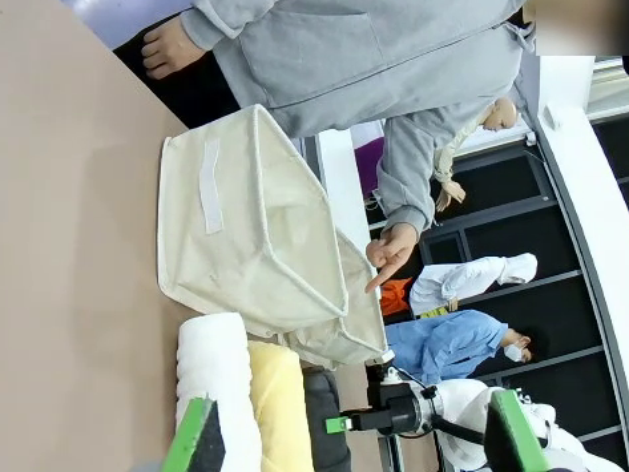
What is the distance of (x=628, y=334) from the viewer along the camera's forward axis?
10.111 ft

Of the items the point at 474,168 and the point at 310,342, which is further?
the point at 474,168

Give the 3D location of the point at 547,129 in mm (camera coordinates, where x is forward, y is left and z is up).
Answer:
(3854, -2032, 972)

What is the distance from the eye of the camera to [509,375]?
372.8cm

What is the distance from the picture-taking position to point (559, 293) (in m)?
3.537

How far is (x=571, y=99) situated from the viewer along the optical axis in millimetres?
3581

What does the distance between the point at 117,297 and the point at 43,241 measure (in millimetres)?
101

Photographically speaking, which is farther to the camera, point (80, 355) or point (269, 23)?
point (269, 23)

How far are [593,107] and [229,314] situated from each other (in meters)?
4.274

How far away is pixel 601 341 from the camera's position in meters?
3.291

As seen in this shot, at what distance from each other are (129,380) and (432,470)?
8.348ft

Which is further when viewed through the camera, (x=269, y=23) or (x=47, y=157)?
(x=269, y=23)

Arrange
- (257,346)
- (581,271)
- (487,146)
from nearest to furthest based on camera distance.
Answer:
1. (257,346)
2. (581,271)
3. (487,146)

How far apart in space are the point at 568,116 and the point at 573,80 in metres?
0.507

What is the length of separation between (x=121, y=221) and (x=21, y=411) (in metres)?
0.235

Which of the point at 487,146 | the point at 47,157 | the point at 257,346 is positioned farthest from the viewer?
the point at 487,146

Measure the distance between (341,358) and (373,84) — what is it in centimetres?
50.3

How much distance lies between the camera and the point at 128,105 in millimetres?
544

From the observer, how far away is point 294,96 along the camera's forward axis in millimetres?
791

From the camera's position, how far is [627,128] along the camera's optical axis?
3.578 m

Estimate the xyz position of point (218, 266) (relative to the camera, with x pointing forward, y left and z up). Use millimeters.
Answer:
(507, 102, -32)

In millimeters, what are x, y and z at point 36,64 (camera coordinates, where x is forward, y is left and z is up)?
(395, 270, 169)

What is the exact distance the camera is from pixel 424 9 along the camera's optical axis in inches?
26.46
